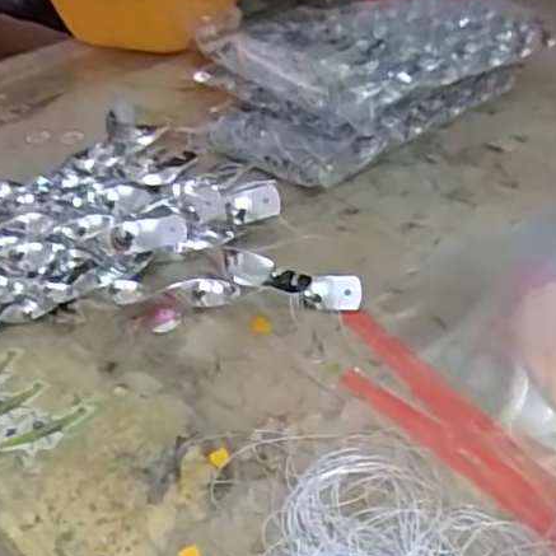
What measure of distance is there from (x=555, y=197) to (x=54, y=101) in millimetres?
556

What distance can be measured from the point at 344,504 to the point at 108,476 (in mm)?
138

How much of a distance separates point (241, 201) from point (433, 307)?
0.169 metres

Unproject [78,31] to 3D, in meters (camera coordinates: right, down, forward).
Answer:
(-0.243, -0.301, 0.920)

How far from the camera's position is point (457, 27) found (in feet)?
2.360

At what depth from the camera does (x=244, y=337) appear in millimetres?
510

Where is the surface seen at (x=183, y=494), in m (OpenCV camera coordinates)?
(-0.053, 0.122, 0.416)

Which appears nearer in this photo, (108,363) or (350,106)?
(108,363)

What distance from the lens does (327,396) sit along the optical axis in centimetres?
46.6

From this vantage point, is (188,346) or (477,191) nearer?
(188,346)

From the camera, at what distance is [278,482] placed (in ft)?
1.361

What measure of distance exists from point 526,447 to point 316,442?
12.2cm

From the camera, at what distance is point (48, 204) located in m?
0.578

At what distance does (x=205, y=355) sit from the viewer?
49.9 centimetres

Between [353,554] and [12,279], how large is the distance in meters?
0.314

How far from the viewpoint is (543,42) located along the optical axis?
0.728 m

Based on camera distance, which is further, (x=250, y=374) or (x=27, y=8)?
(x=27, y=8)

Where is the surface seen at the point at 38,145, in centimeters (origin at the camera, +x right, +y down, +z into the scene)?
(-24.0, -13.3, 75.5)

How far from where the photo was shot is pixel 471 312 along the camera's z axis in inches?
20.26

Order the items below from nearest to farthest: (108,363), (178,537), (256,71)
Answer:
(178,537), (108,363), (256,71)

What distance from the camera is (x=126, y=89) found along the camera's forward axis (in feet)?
2.849

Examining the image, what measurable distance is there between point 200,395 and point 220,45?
0.374 meters

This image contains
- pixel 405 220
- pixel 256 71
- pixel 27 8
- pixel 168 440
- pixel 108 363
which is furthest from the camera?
pixel 27 8
